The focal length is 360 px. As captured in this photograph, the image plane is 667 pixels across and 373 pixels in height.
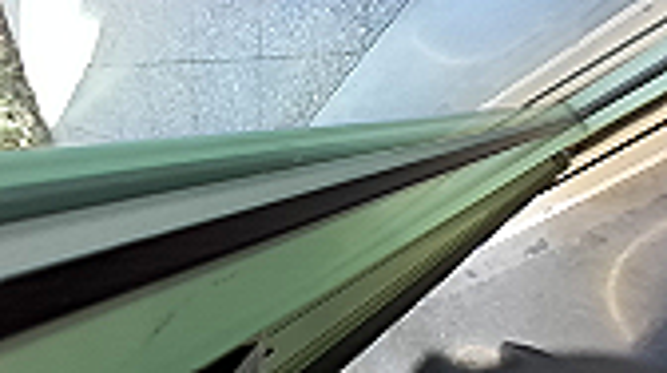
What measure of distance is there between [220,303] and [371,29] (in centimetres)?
107.1

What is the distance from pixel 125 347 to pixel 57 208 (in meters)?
0.057

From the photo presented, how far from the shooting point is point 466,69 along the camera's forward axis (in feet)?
3.165

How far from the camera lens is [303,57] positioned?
1.203m

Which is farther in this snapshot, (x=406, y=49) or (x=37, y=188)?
(x=406, y=49)

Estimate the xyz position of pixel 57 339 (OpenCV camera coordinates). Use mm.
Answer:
(-86, 48, 111)

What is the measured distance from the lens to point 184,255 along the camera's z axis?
138 mm

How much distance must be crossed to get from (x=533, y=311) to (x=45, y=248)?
1.034 metres

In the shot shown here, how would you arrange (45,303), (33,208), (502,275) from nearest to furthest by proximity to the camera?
(45,303) < (33,208) < (502,275)

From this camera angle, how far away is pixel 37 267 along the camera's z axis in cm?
10.9

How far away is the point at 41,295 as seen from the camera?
10.6 centimetres

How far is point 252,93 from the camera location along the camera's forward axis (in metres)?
1.339

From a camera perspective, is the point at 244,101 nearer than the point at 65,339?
No

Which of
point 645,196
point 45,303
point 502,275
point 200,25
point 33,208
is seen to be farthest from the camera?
point 200,25

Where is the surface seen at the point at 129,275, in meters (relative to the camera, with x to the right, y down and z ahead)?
(-0.070, 0.031, 0.124)

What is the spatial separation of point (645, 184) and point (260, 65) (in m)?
1.145

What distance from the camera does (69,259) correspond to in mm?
116

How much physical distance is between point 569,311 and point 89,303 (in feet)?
3.341

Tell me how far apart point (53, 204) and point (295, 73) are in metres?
1.170

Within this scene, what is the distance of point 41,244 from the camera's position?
117 millimetres

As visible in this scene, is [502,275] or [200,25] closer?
[502,275]

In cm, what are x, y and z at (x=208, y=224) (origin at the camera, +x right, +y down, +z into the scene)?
(-5.2, 1.6, 15.1)

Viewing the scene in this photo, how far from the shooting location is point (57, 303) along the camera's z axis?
0.109 metres
